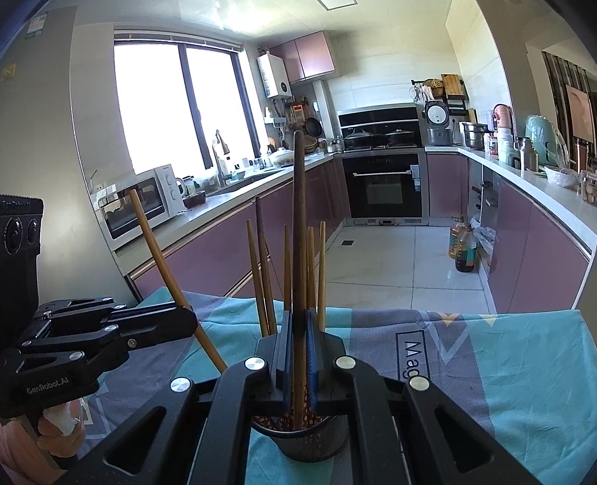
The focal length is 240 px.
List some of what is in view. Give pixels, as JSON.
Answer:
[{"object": "darker brown chopstick", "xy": [299, 223]}, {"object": "dark mesh utensil cup", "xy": [314, 437]}]

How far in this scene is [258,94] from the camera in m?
2.040

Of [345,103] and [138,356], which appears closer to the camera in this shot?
[138,356]

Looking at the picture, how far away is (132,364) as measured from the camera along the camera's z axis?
304mm

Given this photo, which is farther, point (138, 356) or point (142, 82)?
point (142, 82)

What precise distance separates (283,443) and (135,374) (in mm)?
303

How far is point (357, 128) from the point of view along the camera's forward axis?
2.266m

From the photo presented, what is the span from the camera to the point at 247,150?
2200mm

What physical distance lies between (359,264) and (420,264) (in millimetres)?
472

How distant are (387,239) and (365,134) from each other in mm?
1077

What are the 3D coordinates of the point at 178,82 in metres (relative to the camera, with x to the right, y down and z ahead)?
(-0.911, -1.258, 1.363)

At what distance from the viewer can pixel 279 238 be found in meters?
1.403

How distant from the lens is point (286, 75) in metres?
2.170

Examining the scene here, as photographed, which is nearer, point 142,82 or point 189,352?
point 189,352

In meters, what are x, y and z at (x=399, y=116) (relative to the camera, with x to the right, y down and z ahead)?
(1.042, -1.323, 2.069)

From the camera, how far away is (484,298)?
3.582 ft

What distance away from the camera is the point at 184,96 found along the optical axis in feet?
4.722

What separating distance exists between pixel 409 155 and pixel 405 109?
616mm
